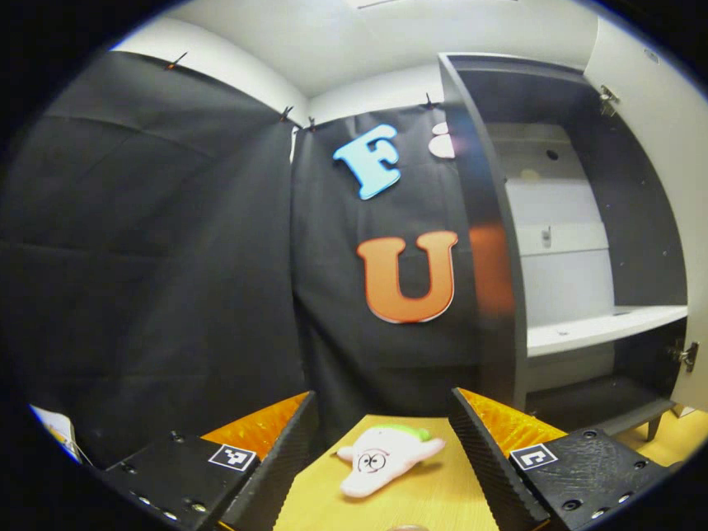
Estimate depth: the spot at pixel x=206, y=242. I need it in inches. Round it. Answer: 26 inches
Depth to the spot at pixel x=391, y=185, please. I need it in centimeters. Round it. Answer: 82 centimeters
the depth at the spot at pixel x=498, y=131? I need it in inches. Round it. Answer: 21 inches
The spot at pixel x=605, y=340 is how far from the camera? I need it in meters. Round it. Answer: 0.19 meters
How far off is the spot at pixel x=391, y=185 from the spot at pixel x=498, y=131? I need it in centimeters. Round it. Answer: 40 centimeters
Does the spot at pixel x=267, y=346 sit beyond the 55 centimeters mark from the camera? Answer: yes
